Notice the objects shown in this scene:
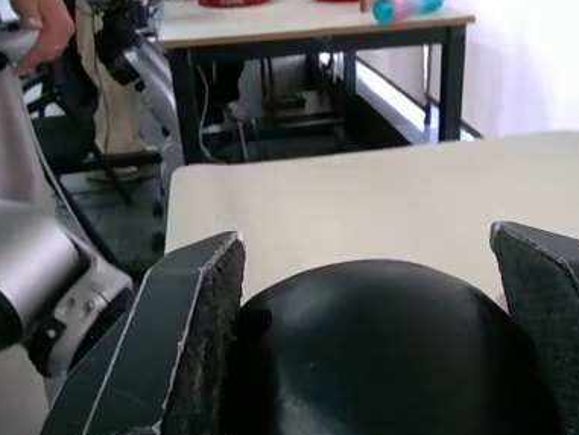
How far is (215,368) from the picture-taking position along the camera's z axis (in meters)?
0.08

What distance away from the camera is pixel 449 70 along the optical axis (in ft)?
4.86

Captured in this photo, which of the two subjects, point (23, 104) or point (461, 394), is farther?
point (23, 104)

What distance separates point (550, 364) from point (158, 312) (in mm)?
50

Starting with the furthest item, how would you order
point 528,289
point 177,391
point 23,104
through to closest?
1. point 23,104
2. point 528,289
3. point 177,391

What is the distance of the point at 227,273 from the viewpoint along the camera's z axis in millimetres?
88

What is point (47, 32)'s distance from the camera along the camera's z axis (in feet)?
2.71

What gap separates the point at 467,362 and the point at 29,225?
32.7 centimetres

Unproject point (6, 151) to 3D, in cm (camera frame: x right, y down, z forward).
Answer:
(-39.0, -9.1, 83.2)

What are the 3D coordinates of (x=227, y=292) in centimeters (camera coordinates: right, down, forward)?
(-0.9, 1.1, 8.7)

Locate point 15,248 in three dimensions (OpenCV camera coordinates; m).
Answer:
(-0.153, 0.017, 0.338)

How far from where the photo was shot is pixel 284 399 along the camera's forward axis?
0.07 m

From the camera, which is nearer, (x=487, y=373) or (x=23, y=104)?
(x=487, y=373)

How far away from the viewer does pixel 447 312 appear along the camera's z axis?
3.13 inches

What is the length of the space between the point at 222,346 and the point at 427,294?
0.03 metres

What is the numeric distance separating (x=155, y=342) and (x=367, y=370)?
0.03 m

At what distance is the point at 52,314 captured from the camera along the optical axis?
0.34 m

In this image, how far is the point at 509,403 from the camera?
72 millimetres

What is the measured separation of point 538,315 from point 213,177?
76.8 centimetres

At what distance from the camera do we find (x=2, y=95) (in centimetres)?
82.1

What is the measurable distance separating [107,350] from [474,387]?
1.71 inches

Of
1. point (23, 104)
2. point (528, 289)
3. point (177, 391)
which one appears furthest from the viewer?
point (23, 104)
